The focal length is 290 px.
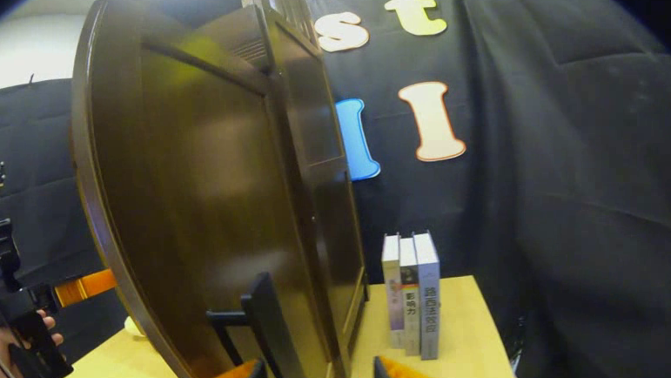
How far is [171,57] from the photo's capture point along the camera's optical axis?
0.141 meters

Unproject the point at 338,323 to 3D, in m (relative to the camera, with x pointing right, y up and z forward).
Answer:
(0.007, -0.235, 0.388)

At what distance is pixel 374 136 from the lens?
2.873 feet

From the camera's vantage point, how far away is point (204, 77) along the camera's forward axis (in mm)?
183

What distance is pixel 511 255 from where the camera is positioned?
2.381 feet

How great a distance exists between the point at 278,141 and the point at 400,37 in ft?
2.653

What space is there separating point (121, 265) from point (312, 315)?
11.84 inches

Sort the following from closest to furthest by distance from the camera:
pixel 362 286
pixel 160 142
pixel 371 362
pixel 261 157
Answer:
pixel 160 142 < pixel 261 157 < pixel 371 362 < pixel 362 286

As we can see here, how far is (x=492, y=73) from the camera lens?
2.307 ft

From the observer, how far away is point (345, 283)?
48.5cm

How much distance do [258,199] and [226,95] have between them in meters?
0.112

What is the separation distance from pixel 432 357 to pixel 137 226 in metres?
0.540

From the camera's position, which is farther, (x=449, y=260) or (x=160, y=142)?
(x=449, y=260)

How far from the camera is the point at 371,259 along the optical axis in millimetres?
904

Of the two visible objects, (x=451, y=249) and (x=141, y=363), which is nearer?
(x=141, y=363)

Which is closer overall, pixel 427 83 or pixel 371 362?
pixel 371 362

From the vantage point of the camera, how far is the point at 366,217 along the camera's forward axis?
2.962ft

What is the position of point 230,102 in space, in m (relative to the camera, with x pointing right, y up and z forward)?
(-0.089, 0.089, 0.223)

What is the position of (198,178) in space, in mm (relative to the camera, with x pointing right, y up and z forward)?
(-87, 11, 165)

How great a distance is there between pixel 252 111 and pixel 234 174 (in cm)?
9.6

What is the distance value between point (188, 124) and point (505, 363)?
600mm

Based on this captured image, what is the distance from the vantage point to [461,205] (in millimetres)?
847

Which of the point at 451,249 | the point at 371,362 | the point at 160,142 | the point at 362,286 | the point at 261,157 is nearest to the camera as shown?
the point at 160,142
